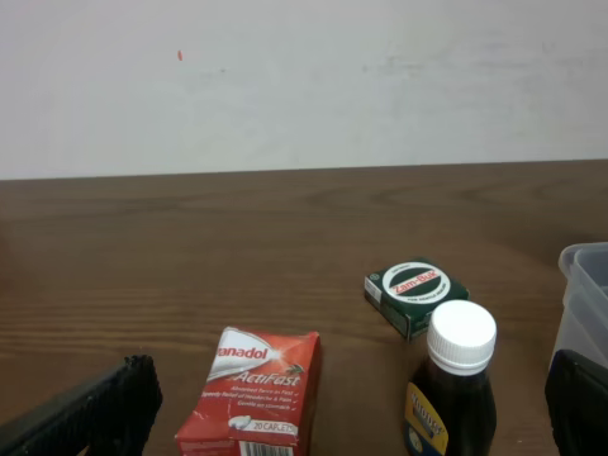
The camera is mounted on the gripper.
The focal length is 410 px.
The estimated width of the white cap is 29mm.
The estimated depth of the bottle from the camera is 198mm.
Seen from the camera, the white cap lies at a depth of 181mm.
